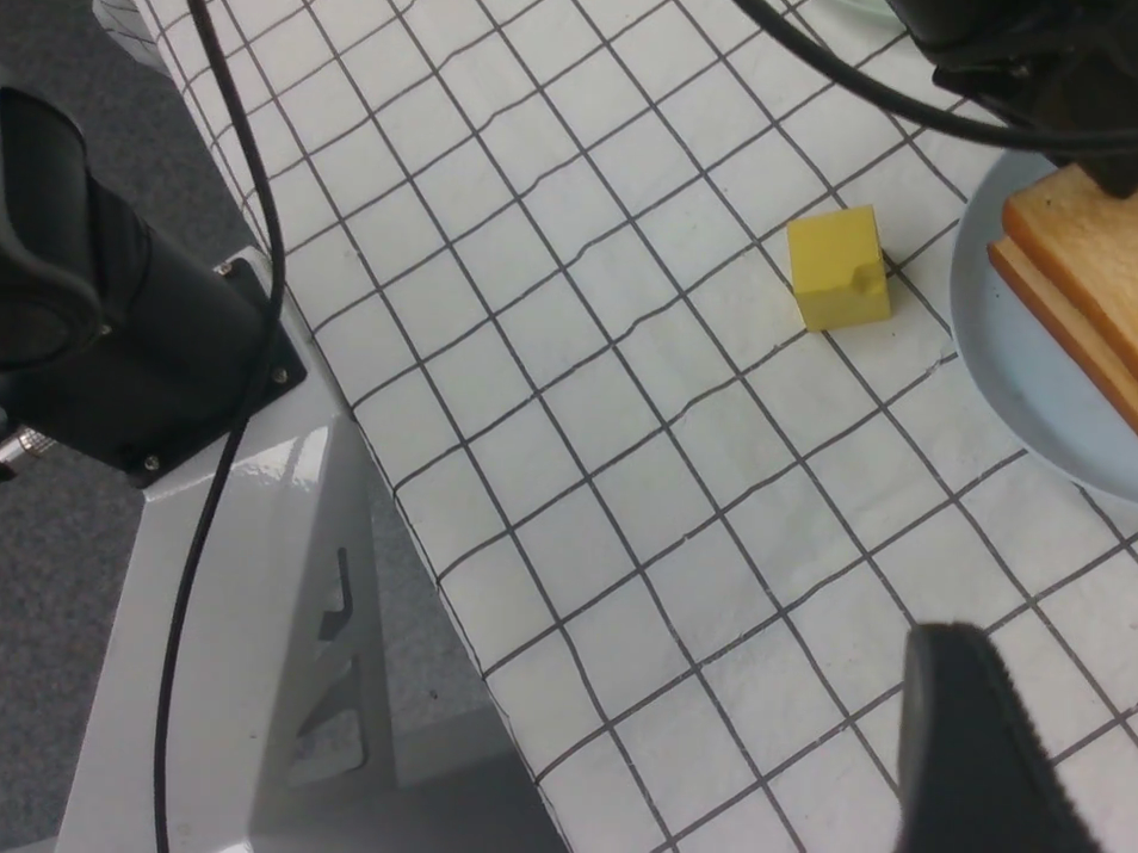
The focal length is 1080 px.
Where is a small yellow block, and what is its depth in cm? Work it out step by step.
Position in the image: (835, 242)
Edges: (826, 214), (847, 325)
Span in the image = √((847 - 826)² + (325 - 214)²) = 113 px
True span ≈ 4.6 cm
Depth = focal length × true span / span in the image = 1080 × 4.6 / 113 = 44.0 cm
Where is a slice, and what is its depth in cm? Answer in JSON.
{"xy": [1064, 320], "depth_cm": 40.9}
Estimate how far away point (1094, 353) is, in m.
0.40
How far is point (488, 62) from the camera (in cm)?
55.7
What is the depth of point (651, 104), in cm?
52.1
